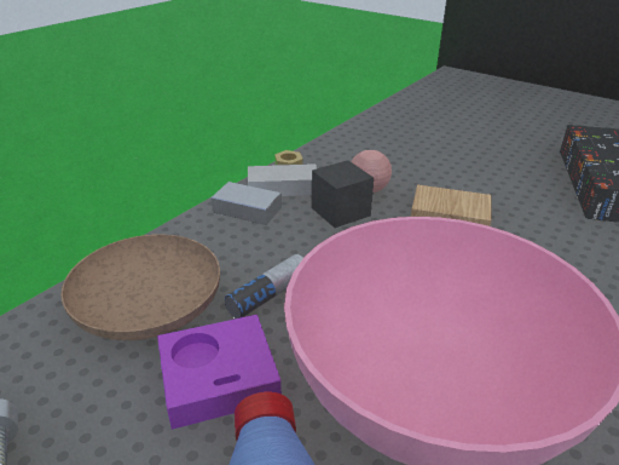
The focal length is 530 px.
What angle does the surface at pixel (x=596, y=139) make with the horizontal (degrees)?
0
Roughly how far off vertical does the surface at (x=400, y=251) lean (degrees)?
20
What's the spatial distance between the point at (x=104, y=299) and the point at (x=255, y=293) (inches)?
4
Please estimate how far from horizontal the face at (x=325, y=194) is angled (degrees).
90
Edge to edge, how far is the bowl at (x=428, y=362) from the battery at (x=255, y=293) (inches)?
2
